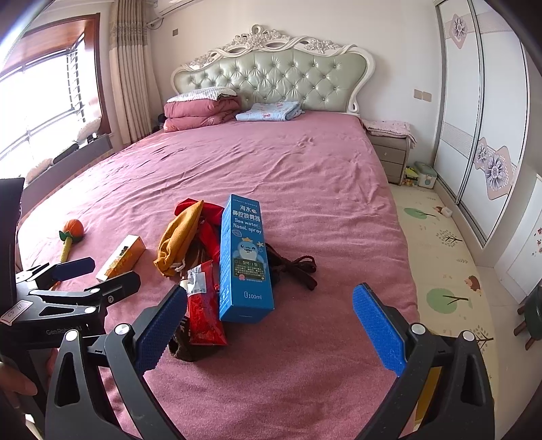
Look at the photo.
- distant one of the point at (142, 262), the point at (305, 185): The point at (305, 185)
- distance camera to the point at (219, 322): 0.209 m
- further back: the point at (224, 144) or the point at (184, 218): The point at (224, 144)
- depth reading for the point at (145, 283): 0.312 m
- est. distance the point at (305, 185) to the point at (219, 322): 0.428 m
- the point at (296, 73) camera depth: 1.497 m
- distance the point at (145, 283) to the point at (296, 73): 1.961 m
